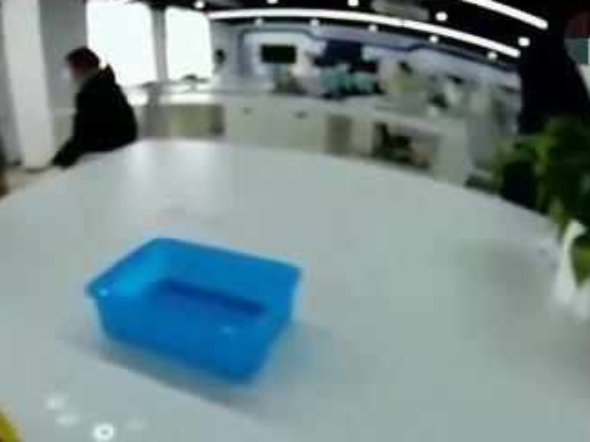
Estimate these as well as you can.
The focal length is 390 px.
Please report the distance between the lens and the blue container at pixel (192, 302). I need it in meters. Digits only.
0.39
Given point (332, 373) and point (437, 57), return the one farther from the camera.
point (437, 57)
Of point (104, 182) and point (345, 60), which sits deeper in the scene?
point (345, 60)
